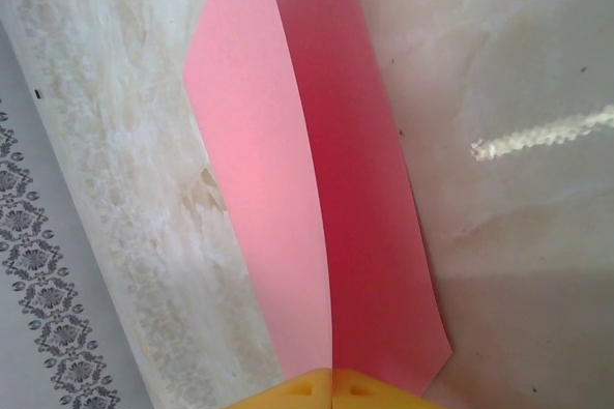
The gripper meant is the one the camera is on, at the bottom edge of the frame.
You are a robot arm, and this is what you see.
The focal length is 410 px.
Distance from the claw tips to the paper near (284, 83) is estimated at 0.070 m.
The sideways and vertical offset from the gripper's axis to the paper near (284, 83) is 0.011 m to the left and 0.064 m up.
